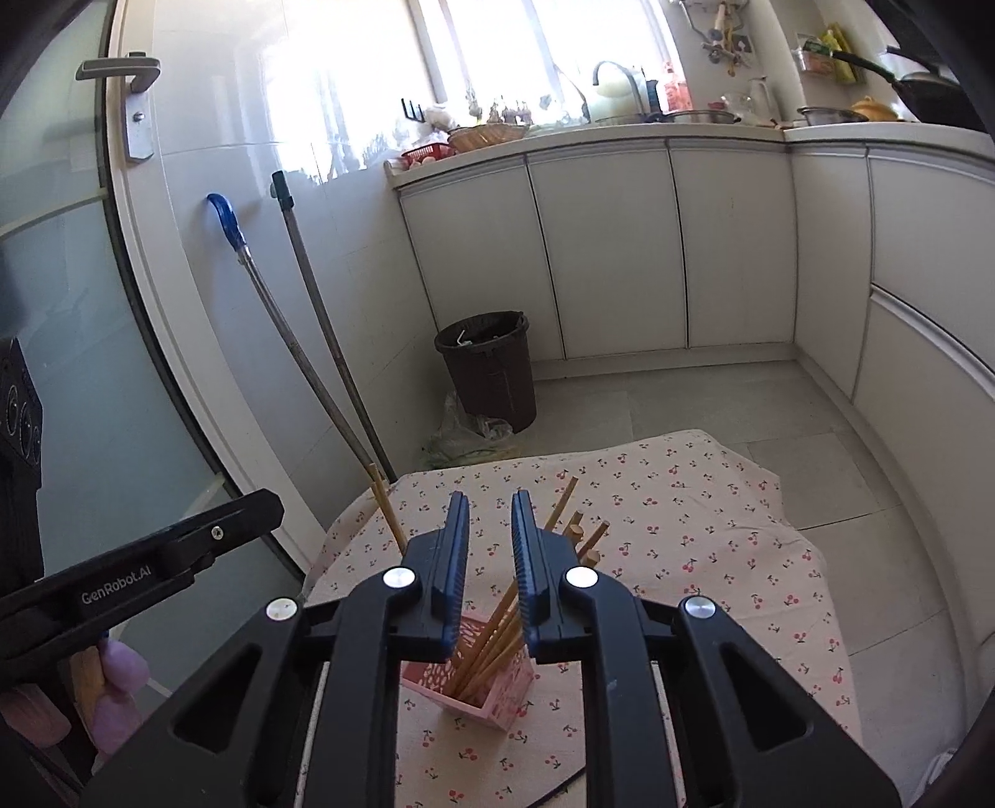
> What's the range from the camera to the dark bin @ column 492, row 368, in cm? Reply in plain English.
Relative to the camera, the dark bin @ column 492, row 368 sits at a depth of 96.8 cm.
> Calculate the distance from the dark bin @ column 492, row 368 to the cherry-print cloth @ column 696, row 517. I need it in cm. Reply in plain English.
In the real scene, the dark bin @ column 492, row 368 and the cherry-print cloth @ column 696, row 517 are separated by 66.7 cm, point to point.
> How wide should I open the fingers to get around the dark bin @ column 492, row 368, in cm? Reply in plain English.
Width-wise, the dark bin @ column 492, row 368 comes in at 21.6 cm.
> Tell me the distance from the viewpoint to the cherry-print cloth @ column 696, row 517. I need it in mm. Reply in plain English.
Along the camera's viewing axis, the cherry-print cloth @ column 696, row 517 is 387 mm out.
